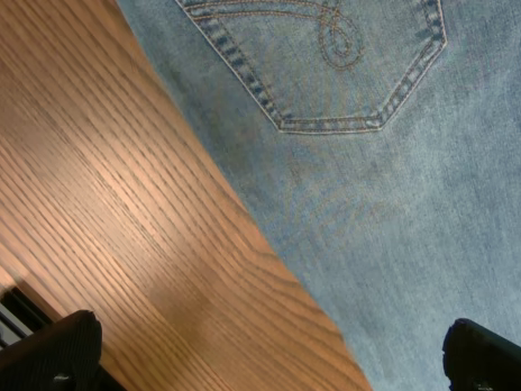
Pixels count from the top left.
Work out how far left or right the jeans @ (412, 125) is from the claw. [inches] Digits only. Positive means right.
3.6

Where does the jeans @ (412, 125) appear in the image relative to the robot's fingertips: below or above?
above

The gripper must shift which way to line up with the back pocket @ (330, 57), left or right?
right

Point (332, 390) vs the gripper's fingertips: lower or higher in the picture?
lower

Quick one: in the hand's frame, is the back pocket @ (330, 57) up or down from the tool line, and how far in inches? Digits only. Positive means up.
2.1

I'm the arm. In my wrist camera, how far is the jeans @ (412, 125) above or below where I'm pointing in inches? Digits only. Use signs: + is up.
0.5

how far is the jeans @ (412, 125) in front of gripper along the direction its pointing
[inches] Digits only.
6.7

